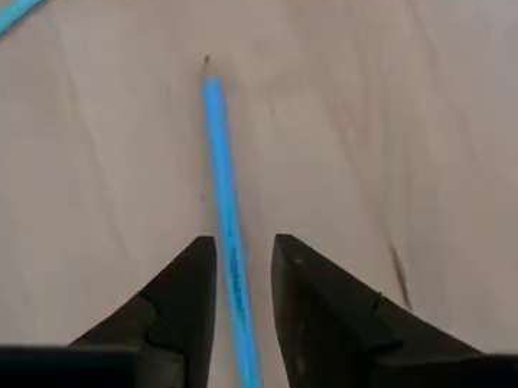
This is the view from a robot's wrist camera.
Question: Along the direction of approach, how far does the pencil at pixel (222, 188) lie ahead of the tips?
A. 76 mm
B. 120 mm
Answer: A

